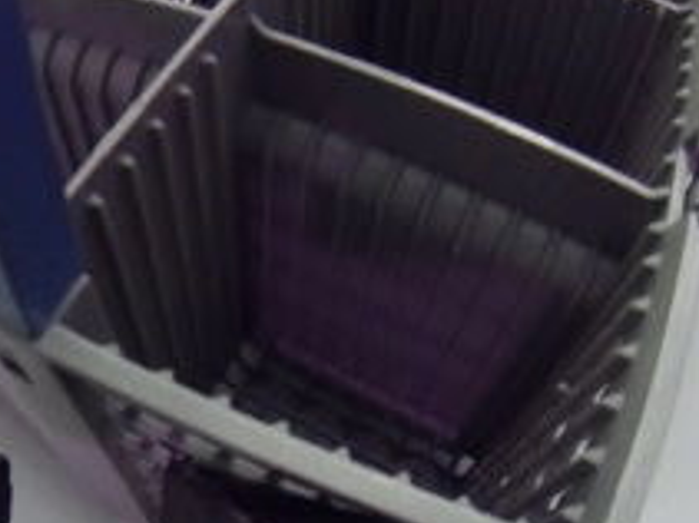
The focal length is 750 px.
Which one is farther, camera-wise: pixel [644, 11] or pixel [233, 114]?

pixel [644, 11]

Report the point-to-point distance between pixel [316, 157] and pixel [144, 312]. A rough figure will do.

45mm

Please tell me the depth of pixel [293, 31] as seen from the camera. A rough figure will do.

159mm

